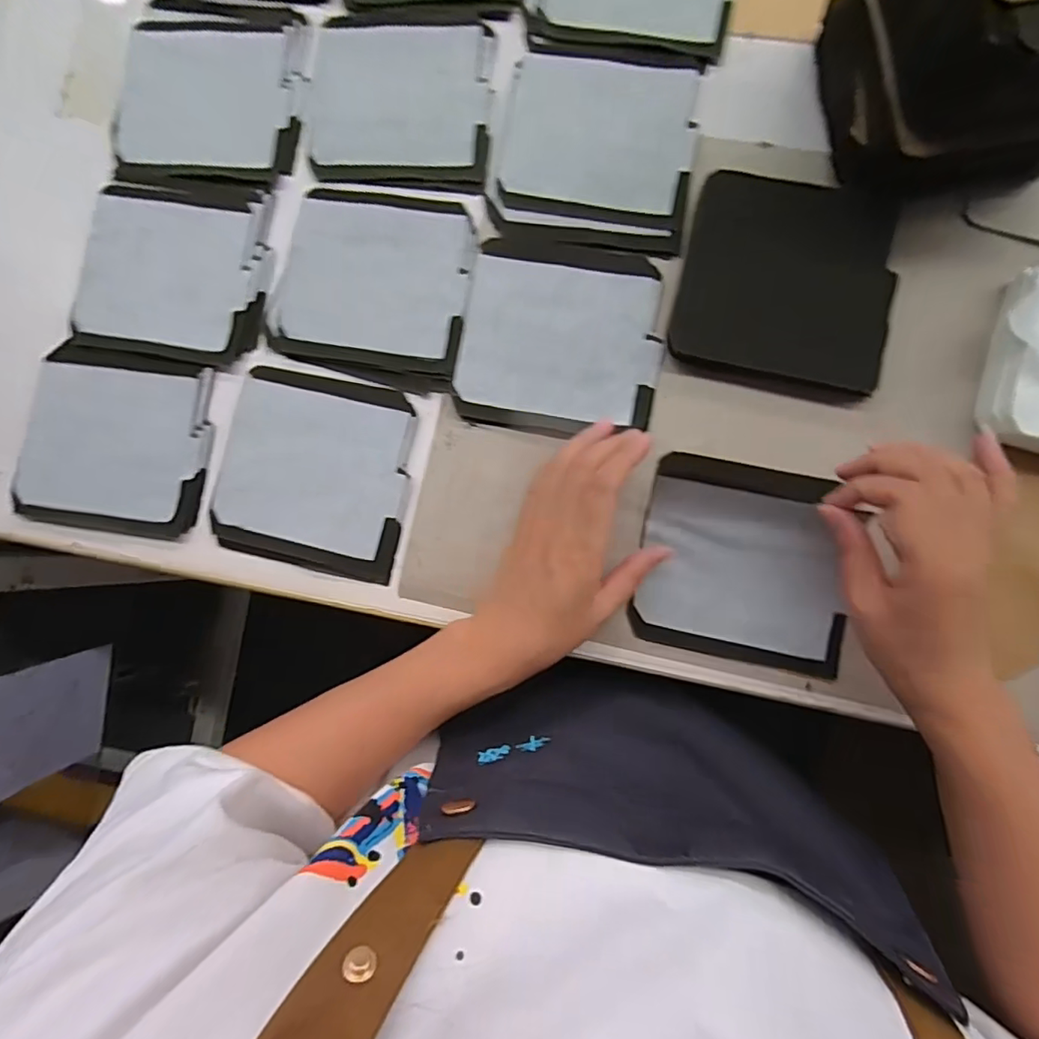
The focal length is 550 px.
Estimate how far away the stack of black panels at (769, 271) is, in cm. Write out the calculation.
Edges: (682, 264), (892, 306)
Physical size ≈ 14.4 cm
Apparent size = √((892 − 682)² + (306 − 264)²) = 214 px
Distance from the camera = focal length × physical size / apparent size = 550 × 14.4 / 214 = 37.0 cm
